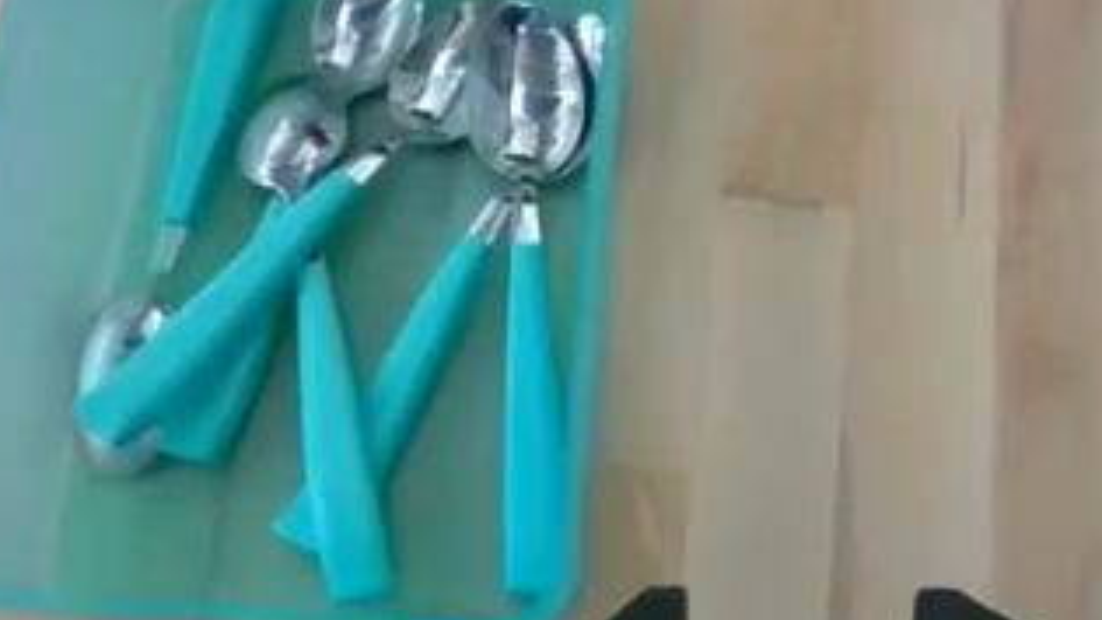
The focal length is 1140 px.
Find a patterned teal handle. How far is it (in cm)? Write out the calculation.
Position in the image: (530, 359)
Endpoints: (535, 229), (535, 593)
Size in the image = 593 - 229 = 364 px
Physical size ~ 11.5 cm
Distance = focal length * physical size / size in the image = 1140 * 11.5 / 364 = 36.0 cm
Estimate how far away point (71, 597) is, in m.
0.343
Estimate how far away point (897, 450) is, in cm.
34.0
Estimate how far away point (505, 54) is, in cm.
36.6
